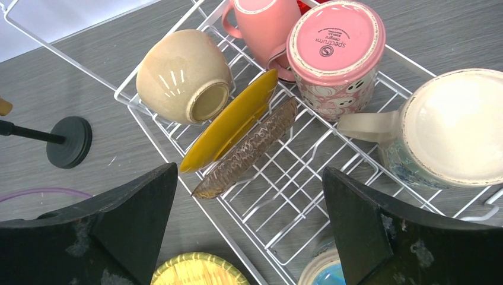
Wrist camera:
Query: If the pink mug near 336,41 and the cream mug near 184,77 traded places in a tray, with the pink mug near 336,41 moving to where the cream mug near 184,77 is, which way in the image would the pink mug near 336,41 move, right or left? Format: JSON
Result: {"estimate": "left"}
Query: Suppose another picture is butted against this photo's right edge. Is the pink mug near 336,41 nearer that shared border than the opposite edge? Format: JSON
Result: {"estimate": "yes"}
